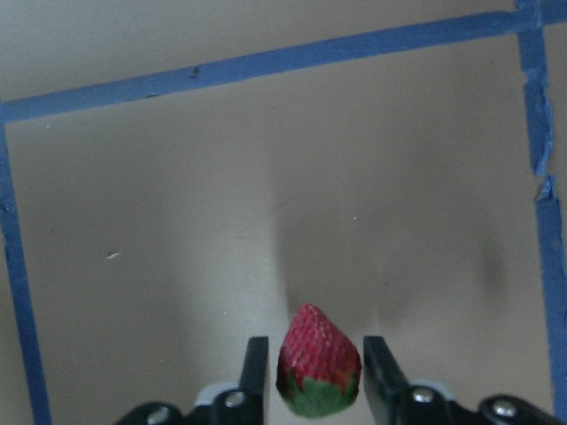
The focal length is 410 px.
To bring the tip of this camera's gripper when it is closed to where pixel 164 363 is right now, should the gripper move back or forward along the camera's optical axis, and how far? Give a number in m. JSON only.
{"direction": "forward", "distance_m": 0.028}

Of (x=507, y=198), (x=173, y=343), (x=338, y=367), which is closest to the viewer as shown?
(x=338, y=367)

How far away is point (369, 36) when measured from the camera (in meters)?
0.170

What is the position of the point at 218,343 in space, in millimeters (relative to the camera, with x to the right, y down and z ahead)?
(-30, 58, 185)

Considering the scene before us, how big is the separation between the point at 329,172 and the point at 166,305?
9.5 cm

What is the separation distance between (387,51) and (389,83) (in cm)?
1.3

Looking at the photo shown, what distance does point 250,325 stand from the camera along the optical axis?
0.599ft

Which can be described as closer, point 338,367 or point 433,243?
point 338,367

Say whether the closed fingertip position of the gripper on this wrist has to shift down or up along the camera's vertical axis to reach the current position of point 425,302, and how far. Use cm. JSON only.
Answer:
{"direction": "up", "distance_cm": 2.1}

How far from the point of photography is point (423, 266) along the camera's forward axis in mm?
172

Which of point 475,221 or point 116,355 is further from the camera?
point 116,355

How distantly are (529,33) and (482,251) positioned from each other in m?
0.089

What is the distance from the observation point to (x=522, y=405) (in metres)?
0.103

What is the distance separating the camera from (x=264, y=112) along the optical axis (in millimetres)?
177

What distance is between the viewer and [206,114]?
0.180 meters

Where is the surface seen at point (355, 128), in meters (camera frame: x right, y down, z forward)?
(0.030, -0.036, 0.172)

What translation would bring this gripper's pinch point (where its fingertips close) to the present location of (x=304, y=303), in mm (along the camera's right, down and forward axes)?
(-4, -19, 18)

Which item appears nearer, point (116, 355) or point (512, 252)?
point (512, 252)

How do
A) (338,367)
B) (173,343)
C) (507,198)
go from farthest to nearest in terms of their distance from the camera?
(173,343) > (507,198) > (338,367)

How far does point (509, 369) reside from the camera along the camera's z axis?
0.170m

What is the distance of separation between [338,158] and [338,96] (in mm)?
26

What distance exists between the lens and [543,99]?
0.163m

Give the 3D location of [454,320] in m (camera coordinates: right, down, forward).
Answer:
(0.071, 0.045, 0.171)

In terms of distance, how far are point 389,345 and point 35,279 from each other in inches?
6.52

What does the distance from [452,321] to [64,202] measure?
18.1cm

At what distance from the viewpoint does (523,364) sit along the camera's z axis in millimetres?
169

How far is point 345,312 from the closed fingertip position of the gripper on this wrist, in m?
0.027
